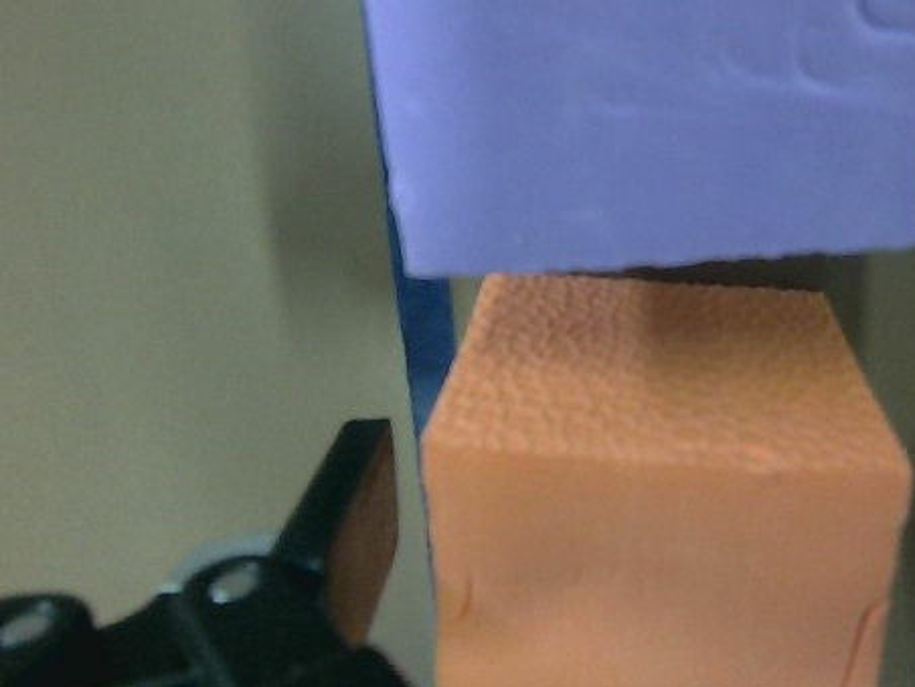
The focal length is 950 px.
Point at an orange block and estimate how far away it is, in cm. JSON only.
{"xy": [671, 473], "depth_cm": 11.3}
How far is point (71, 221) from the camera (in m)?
0.17
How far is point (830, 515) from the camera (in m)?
0.11
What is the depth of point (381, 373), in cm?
17.6
